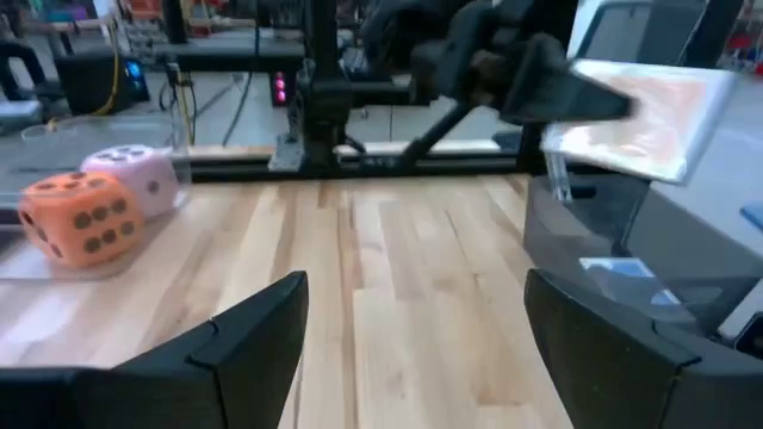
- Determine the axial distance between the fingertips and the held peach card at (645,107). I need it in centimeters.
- approx. 15.0 centimeters
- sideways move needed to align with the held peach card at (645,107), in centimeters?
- 15.1 centimeters right
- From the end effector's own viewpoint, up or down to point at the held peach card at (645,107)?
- up
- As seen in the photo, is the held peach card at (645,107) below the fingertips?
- no
